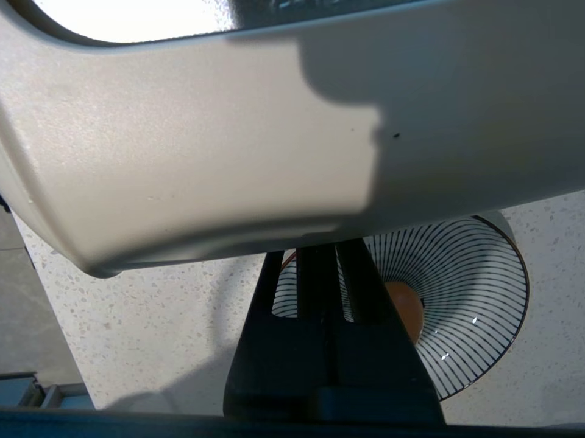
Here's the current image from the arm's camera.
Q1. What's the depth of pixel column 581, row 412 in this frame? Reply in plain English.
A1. Somewhere near 38.9 centimeters.

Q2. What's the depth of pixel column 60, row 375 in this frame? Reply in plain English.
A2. Somewhere near 153.2 centimeters.

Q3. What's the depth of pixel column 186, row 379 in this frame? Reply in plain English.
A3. Somewhere near 30.9 centimeters.

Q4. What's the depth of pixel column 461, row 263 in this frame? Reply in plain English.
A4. Somewhere near 26.8 centimeters.

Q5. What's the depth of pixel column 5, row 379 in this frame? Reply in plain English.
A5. Somewhere near 151.4 centimeters.

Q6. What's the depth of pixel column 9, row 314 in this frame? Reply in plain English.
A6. Somewhere near 141.2 centimeters.

